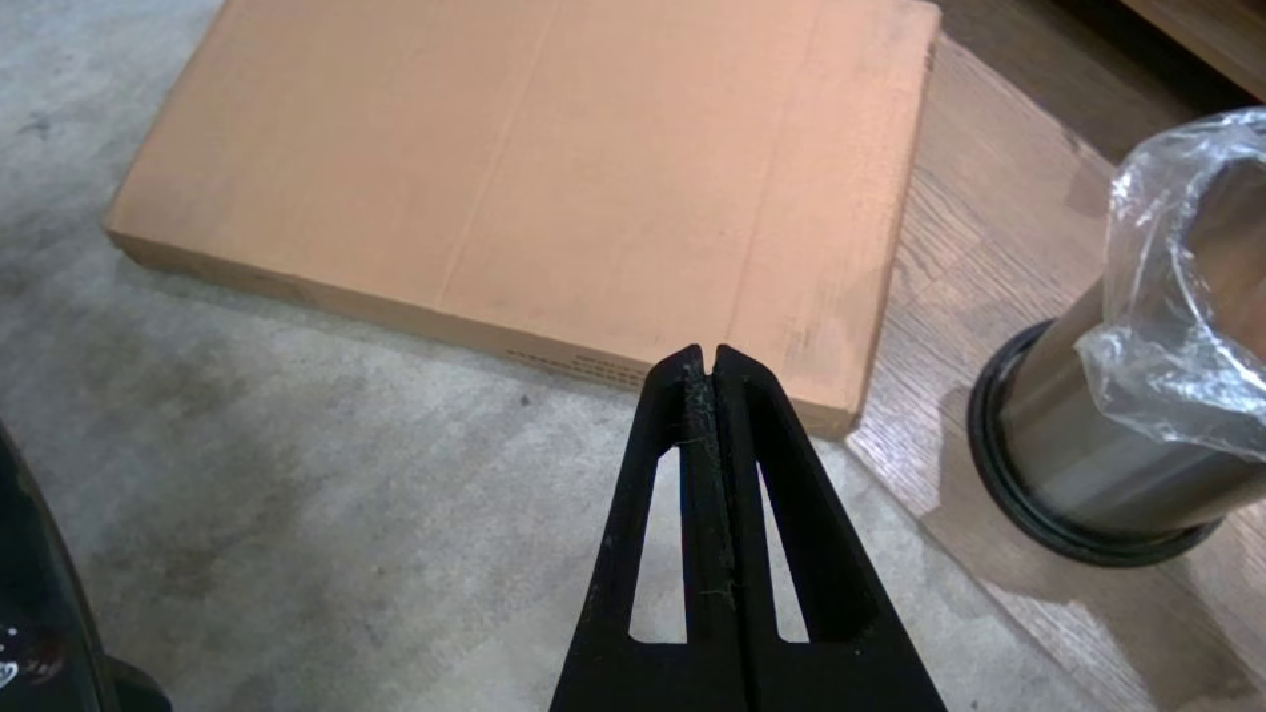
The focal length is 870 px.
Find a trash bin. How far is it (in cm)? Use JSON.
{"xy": [1109, 387], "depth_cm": 50.0}
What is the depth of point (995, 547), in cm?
74.5
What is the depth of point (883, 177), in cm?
79.9
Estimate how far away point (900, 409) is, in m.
0.796
